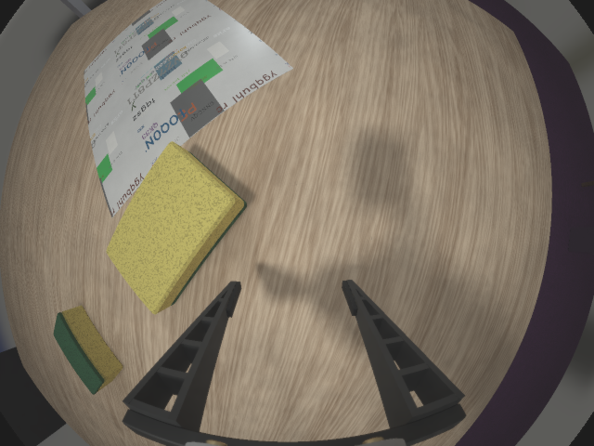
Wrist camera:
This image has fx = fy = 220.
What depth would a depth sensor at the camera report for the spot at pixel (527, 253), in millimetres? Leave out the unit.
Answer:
133
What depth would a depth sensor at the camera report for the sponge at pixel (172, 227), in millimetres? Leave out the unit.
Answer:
121
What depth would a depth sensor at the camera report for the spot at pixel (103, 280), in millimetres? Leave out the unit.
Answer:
154
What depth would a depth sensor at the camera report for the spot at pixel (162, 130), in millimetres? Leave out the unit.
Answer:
153
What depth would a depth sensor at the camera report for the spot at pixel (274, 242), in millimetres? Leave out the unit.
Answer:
146
